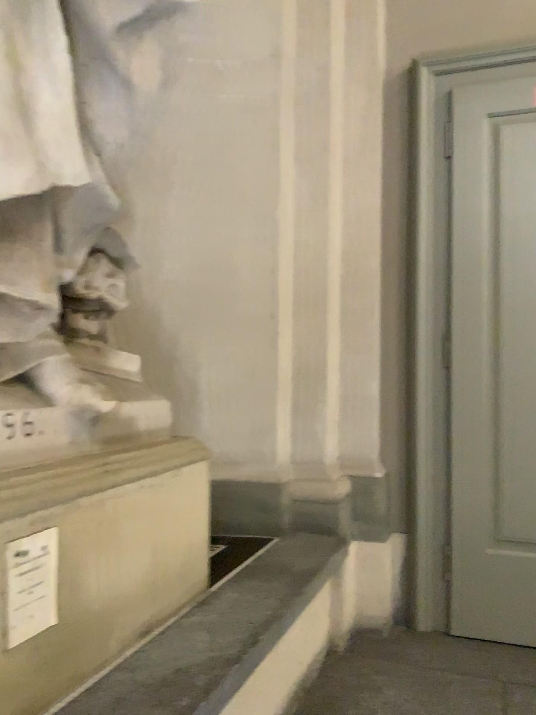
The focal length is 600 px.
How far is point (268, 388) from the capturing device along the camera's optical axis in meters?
2.68

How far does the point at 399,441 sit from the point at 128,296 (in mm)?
1482

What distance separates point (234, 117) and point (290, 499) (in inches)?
69.1

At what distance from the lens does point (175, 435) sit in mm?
2605

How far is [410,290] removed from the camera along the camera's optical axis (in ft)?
9.64

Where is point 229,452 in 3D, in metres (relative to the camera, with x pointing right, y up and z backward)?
(-0.18, -0.44, -2.70)

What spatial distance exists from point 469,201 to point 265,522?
5.74 feet

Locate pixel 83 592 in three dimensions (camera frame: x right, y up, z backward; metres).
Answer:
(-0.43, -0.55, -1.38)

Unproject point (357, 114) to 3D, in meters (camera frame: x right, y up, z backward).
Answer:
(0.44, 1.20, -2.99)

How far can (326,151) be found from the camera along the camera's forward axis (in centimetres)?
292

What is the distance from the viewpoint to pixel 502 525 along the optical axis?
2.68m

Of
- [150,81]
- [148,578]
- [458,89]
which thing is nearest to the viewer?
[150,81]

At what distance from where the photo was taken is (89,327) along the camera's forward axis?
69.8 inches

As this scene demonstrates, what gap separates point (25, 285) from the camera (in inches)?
46.7

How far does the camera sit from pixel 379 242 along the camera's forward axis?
305 centimetres

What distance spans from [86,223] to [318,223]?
1595 mm

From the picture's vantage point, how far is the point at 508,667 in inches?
96.5

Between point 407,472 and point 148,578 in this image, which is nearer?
point 148,578

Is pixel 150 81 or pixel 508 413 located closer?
pixel 150 81

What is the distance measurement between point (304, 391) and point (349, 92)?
1496mm

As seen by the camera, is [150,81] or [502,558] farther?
[502,558]

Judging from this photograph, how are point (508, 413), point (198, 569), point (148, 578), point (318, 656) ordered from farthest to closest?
point (508, 413) → point (318, 656) → point (198, 569) → point (148, 578)

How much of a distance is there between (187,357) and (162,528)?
1.12 m
